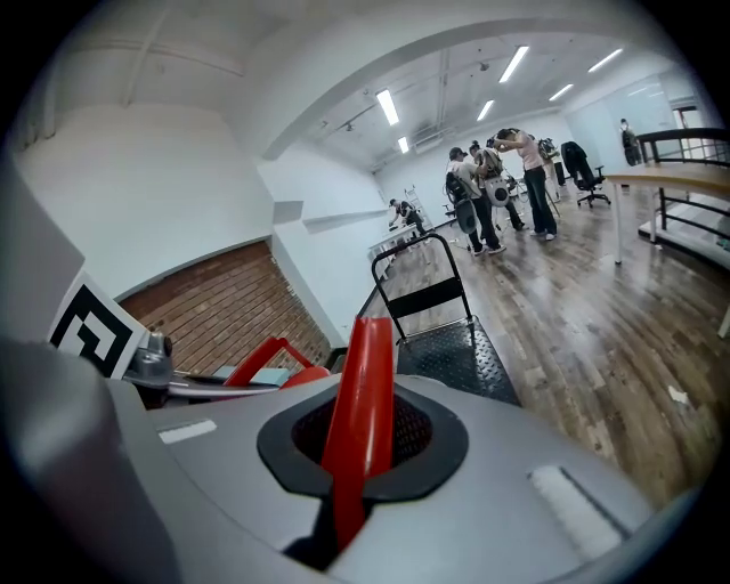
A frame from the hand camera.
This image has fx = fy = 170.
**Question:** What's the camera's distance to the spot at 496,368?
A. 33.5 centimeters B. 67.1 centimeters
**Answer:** B.

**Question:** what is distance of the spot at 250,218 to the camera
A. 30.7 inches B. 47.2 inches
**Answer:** B.

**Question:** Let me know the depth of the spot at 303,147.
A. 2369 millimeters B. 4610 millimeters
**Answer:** A.

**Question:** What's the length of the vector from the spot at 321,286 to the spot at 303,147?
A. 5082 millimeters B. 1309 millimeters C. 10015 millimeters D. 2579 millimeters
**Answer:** D.

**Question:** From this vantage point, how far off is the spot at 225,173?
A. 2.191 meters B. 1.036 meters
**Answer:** B.

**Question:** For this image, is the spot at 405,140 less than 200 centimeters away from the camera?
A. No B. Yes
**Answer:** A.

